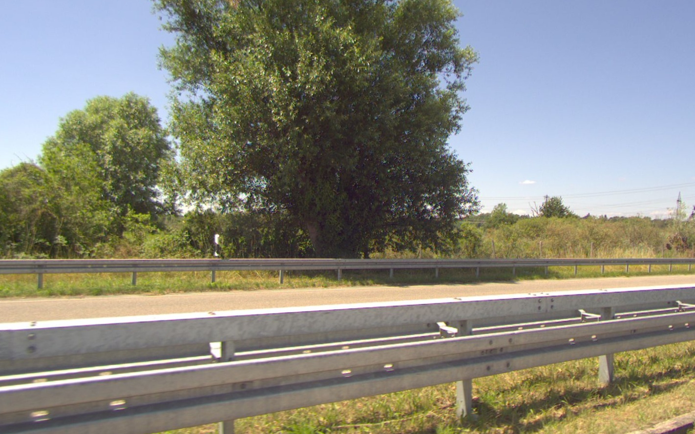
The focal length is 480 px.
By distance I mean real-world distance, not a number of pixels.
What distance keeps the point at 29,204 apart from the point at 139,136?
16.5 metres

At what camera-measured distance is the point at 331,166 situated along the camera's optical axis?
18.7 meters

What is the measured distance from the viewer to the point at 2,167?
50.9 feet

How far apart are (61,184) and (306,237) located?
360 inches

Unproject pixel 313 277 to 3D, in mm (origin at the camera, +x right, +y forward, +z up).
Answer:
(-1000, 14251, -1726)

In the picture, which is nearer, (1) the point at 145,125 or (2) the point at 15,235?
(2) the point at 15,235

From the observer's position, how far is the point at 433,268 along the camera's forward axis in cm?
1708

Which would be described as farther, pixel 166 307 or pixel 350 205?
pixel 350 205

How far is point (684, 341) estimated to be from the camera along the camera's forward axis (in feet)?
21.2

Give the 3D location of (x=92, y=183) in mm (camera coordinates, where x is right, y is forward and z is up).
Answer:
(-9940, 18641, 1261)

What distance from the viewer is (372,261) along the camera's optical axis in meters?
15.6

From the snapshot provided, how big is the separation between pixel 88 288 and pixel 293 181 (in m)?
6.62

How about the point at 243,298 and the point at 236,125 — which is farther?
the point at 236,125

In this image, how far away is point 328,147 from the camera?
16429 millimetres

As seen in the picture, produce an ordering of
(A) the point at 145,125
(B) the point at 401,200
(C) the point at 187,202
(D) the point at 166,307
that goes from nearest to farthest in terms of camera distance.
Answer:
(D) the point at 166,307, (C) the point at 187,202, (B) the point at 401,200, (A) the point at 145,125

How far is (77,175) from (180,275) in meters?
7.01

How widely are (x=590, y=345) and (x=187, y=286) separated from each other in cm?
996

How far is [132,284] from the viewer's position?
11.4m

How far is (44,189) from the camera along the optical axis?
14445mm

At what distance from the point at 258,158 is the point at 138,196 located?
53.4 ft

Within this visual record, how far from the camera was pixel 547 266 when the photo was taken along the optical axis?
72.0ft

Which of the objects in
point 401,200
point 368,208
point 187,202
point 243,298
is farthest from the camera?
point 368,208

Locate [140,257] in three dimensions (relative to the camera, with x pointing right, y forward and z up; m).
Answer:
(-6.00, 13.80, -1.11)
